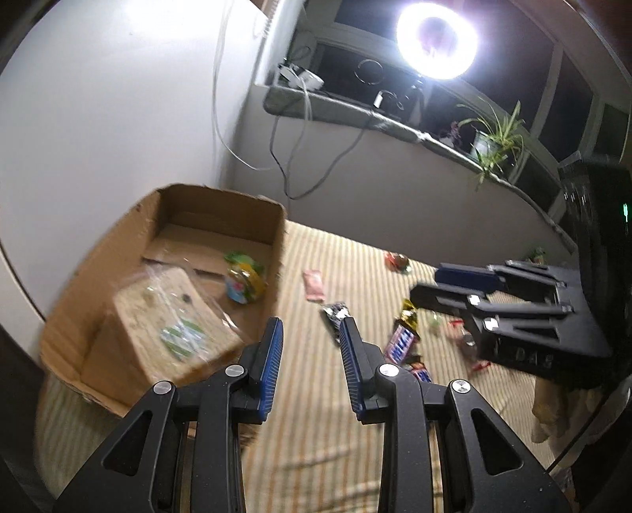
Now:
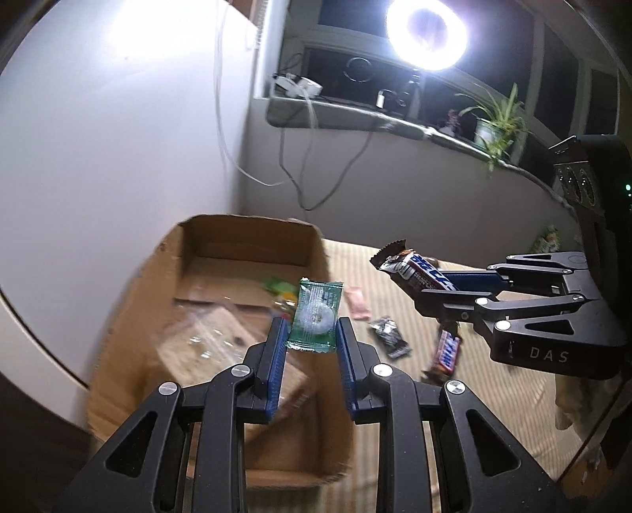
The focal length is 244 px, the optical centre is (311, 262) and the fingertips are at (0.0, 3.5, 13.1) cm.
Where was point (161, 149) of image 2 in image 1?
[152, 119]
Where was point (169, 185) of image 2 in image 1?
[155, 154]
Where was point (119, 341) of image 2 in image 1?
[82, 283]
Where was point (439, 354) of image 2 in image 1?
[390, 347]
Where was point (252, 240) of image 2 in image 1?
[223, 213]
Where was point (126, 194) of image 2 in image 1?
[112, 154]
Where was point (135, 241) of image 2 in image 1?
[114, 199]
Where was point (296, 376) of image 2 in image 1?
[230, 338]
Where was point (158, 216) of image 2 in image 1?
[141, 180]
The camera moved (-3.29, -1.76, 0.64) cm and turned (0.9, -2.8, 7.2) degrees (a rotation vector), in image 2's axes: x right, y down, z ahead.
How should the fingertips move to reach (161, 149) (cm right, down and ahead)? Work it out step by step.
Same point in image 1: (152, 119)
Lens distortion: too large to triangulate
Estimated depth ≈ 22.1 cm
Right of the camera ≈ -17.5 cm
Down from the camera ≈ -13.2 cm
From the fingertips = (right, down, depth) - fingertips = (-17.5, -13.2, 22.1) - (0.0, 3.5, 13.1) = (-17.5, -16.7, 9.0) cm
Between the fingers? no
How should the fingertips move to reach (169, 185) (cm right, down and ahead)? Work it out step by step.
Same point in image 1: (155, 154)
Lens distortion: too large to triangulate
Estimated depth ≈ 26.3 cm
Right of the camera ≈ -18.2 cm
Down from the camera ≈ -9.9 cm
From the fingertips = (right, down, depth) - fingertips = (-18.2, -9.9, 26.3) - (0.0, 3.5, 13.1) = (-18.2, -13.4, 13.2) cm
Between the fingers? no
